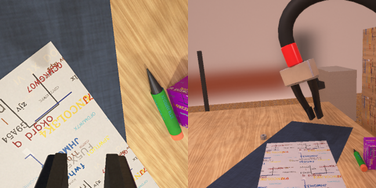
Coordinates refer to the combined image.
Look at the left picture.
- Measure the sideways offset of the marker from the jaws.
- Right 9.6 cm
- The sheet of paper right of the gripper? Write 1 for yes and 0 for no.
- 0
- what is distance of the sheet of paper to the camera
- 18.9 cm
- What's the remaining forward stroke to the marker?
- 12.3 cm
